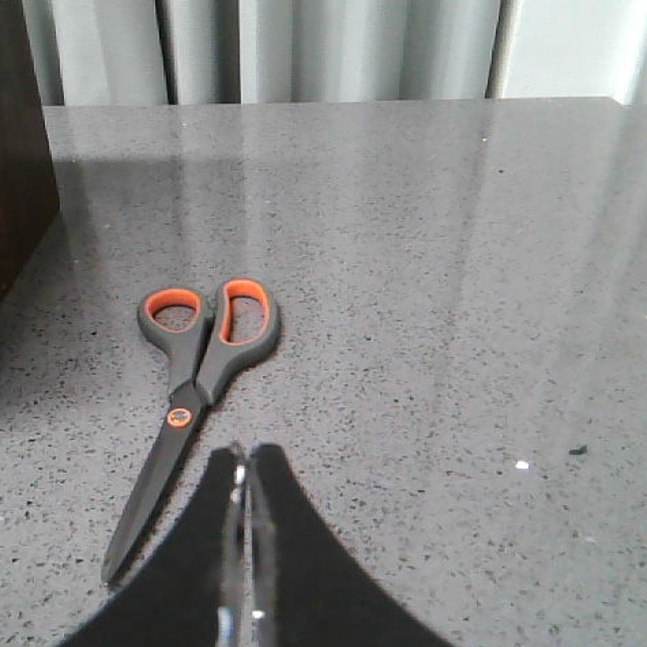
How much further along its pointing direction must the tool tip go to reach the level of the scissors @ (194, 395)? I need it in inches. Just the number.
7.0
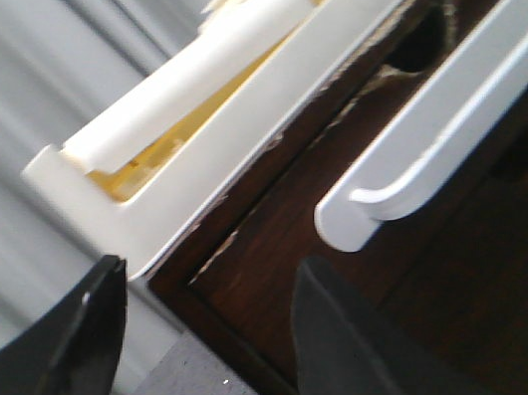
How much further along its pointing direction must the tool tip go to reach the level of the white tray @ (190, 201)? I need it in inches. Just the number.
4.0
